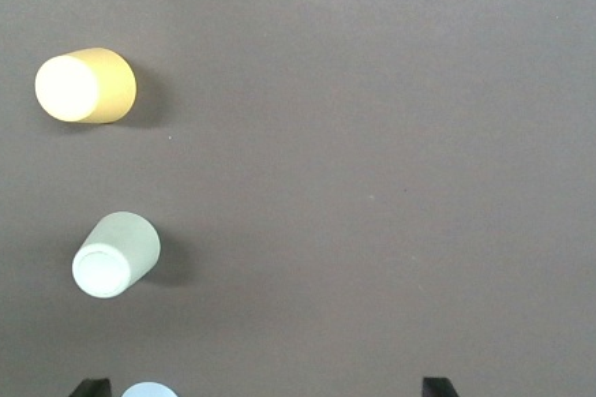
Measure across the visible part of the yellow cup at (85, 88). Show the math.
True span ≈ 6.9 cm
Edges: (85, 49), (85, 122)
Span in pixels = 122 - 49 = 73 px
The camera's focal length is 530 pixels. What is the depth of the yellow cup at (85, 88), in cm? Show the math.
Depth = focal length * true span / span in pixels = 530 * 6.9 / 73 = 50.1 cm
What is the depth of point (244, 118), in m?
0.552
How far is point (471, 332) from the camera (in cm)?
62.2
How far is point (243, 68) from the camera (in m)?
0.539
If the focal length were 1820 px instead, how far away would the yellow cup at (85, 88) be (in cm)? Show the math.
Depth = focal length * true span / span in pixels = 1820 * 6.9 / 73 = 172.0 cm
